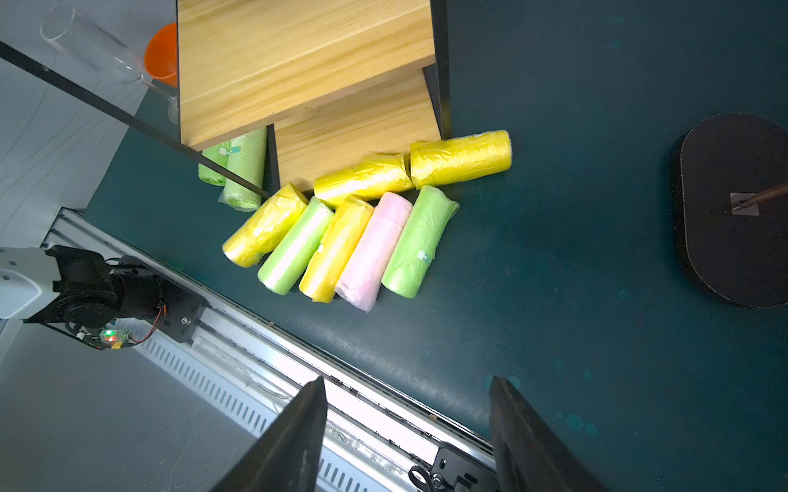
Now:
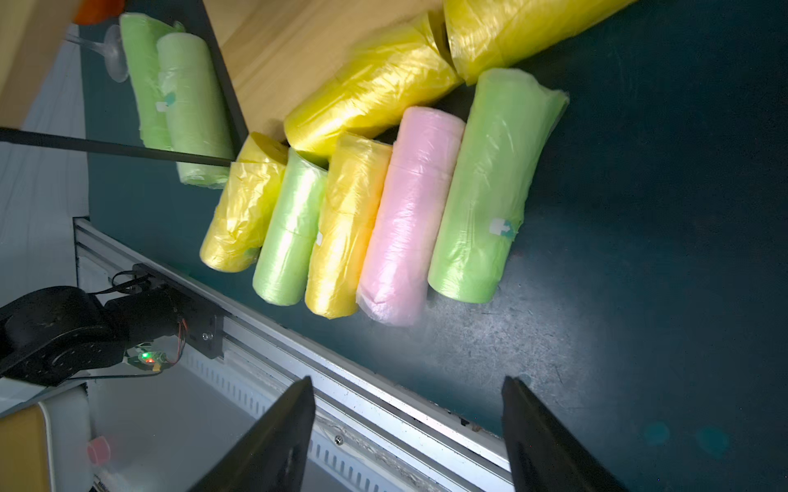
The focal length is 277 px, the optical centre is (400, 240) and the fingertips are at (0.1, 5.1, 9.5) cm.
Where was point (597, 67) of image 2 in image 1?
[471, 196]
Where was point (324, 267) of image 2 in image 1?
[319, 265]
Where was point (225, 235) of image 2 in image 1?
[250, 237]
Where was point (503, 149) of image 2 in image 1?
[428, 221]
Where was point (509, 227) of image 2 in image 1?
[427, 257]
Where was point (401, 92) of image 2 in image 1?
[384, 184]
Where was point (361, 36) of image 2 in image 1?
[368, 153]
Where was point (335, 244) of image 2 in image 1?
[331, 252]
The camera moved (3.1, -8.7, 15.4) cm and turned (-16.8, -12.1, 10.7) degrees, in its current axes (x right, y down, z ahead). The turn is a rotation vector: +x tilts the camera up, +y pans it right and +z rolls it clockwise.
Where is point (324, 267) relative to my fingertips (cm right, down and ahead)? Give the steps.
Match in image 1: (319, 265)
Lens distortion: small
With the camera's turn undone = (319, 265) rotated by (16.8, 12.1, -10.7) degrees = (378, 193)
Shift in y = 193 - 267 = -74 px
Pixels from centre = 193 - 240 = -47 px
Depth = (focal length × move down - pixels from centre × move ahead) / shift = (277 × (-8.7) - (-47) × 15.4) / (-74) = (-2409.9 - (-723.8)) / (-74) = -1686.1 / (-74) = 22.8 cm
Right of the camera = (x - centre x) × depth / focal length = (324 - 400) × 22.8 / 277 = -6.3 cm
Down from the camera = (y - centre y) × depth / focal length = (267 - 240) × 22.8 / 277 = 2.2 cm
Offset = (right, down, depth) - fingertips = (-6.3, 2.2, 22.8) - (0.1, 5.1, 9.5) = (-6.4, -2.9, 13.3) cm
Is that point where the fingertips would close? no
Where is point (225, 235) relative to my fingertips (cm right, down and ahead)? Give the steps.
Match in image 1: (250, 237)
Lens distortion: small
With the camera's turn undone = (250, 237) rotated by (16.8, 12.1, -10.7) degrees = (310, 179)
Shift in x = 310 - 225 = 85 px
Pixels from centre = 310 - 400 = -90 px
Depth = (focal length × move right - pixels from centre × move ahead) / shift = (277 × 3.1 - (-90) × 15.4) / 85 = (858.7 - (-1386)) / 85 = 2244.7 / 85 = 26.4 cm
Right of the camera ≈ -16.8 cm
Down from the camera ≈ -0.5 cm
Offset = (right, down, depth) - fingertips = (-16.8, -0.5, 26.4) - (0.1, 5.1, 9.5) = (-16.9, -5.6, 16.9) cm
Is that point where the fingertips would close? no
